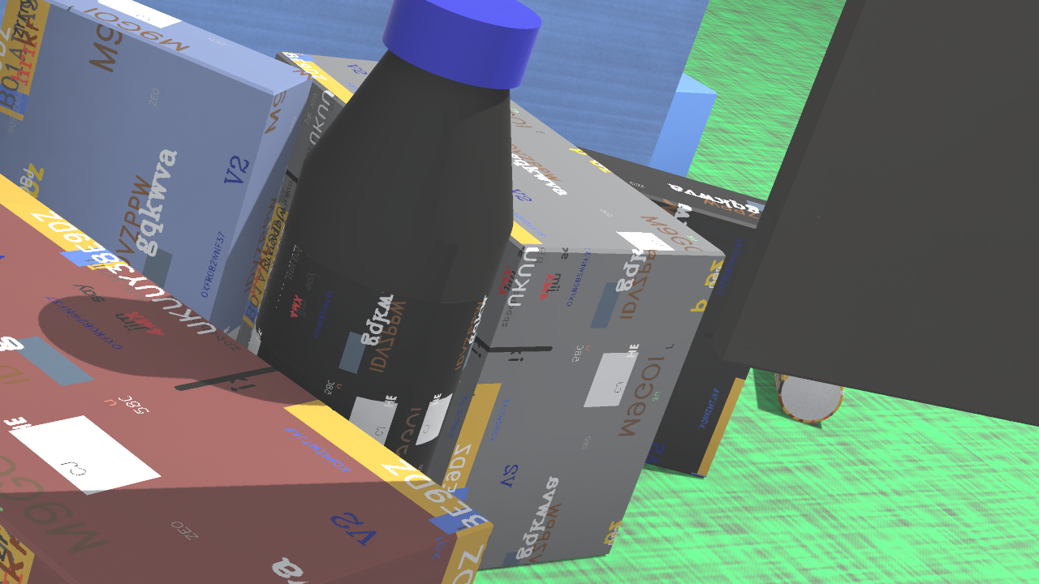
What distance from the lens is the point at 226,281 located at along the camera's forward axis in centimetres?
48.7

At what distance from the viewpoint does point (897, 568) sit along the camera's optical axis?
1.806 feet

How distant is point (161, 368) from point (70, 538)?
0.230 ft

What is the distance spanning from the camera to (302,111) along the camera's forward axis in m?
0.49

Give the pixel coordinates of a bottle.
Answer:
(402, 225)

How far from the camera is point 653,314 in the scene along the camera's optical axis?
0.47 meters

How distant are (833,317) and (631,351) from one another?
79mm

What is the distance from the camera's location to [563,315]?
0.45m

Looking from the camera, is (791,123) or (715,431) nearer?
(715,431)

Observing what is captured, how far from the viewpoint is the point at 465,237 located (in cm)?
39.1

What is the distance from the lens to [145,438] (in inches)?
14.14

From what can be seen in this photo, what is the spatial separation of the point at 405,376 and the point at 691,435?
0.17 meters

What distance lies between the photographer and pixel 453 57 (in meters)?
0.38

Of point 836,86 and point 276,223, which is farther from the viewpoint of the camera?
point 276,223

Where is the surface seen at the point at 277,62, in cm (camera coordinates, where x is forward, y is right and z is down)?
(48.6, -6.1, -5.7)

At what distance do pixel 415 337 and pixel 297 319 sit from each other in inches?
0.97

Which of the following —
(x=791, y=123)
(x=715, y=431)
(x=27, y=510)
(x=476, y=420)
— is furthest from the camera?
(x=791, y=123)

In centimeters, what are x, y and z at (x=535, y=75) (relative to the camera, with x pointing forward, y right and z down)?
(63.2, 0.5, -7.1)
